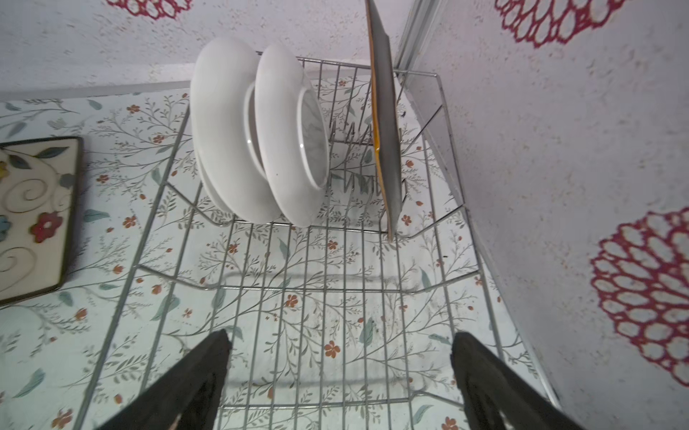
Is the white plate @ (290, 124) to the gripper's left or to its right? Left, I think.
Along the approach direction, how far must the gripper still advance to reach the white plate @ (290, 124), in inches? I'd say 7.1 inches.
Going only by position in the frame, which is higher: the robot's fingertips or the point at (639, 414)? In the frame, the robot's fingertips appear higher than the point at (639, 414).
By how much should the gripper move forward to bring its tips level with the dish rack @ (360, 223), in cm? Estimated 26.4 centimetres.
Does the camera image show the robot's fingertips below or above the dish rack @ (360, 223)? In the camera image, the robot's fingertips are below the dish rack @ (360, 223).
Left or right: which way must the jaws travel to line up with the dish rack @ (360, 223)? Going by the photo, right.
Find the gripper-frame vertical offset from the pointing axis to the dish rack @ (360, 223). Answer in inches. Move 3.9 inches down.
